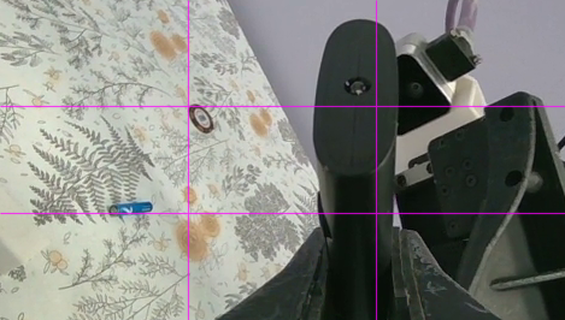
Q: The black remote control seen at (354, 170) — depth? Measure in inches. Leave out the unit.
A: 3.2
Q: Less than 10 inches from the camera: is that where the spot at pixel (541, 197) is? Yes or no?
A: Yes
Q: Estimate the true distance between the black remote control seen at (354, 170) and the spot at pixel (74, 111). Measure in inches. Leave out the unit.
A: 18.7
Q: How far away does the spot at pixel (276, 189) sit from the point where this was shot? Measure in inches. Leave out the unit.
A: 29.6
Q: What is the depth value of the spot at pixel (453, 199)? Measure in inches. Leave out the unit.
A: 9.2
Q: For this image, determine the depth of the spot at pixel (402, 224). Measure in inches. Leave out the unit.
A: 10.8
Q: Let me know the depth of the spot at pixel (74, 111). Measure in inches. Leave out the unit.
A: 20.1
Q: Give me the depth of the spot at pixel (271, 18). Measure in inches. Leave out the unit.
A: 35.8
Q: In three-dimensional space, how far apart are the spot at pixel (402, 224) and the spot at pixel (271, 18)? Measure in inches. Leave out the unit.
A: 27.5
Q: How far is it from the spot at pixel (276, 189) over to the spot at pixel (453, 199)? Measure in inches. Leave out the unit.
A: 20.7
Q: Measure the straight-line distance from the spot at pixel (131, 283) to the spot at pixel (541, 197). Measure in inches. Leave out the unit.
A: 14.5
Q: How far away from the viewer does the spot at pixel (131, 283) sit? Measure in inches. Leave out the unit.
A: 18.4
